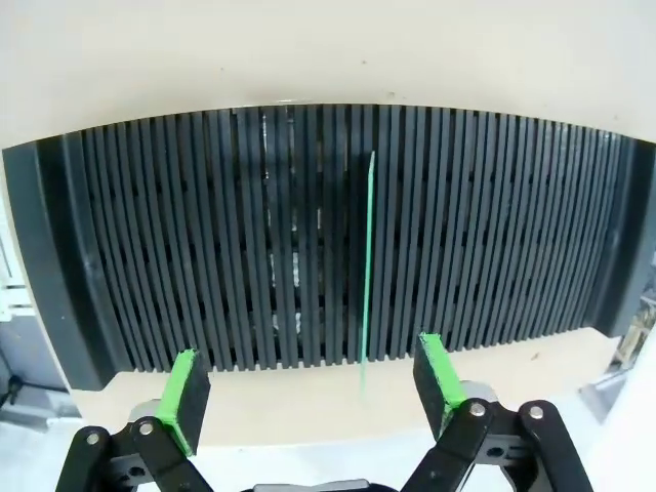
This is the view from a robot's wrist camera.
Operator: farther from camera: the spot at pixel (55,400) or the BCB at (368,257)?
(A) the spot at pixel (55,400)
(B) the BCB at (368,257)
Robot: (A)
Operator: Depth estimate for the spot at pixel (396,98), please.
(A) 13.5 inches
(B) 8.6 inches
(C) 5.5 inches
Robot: (B)
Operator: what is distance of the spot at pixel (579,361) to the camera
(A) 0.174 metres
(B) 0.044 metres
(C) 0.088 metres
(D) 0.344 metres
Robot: (D)
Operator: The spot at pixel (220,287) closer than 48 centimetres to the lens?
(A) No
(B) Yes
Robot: (B)
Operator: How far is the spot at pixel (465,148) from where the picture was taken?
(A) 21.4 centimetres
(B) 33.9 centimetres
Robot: (A)
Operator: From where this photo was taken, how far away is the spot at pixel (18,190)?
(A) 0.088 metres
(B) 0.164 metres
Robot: (B)
